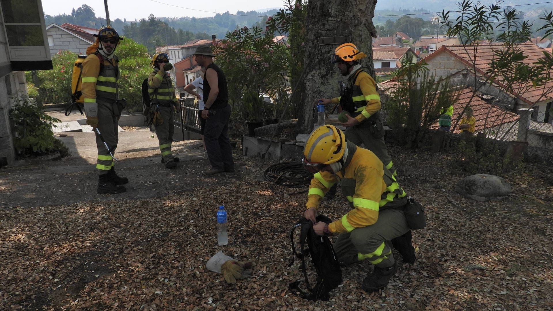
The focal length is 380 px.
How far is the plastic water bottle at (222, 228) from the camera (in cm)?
370.3
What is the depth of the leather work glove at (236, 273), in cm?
313.9
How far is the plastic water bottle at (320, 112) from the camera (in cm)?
569.9
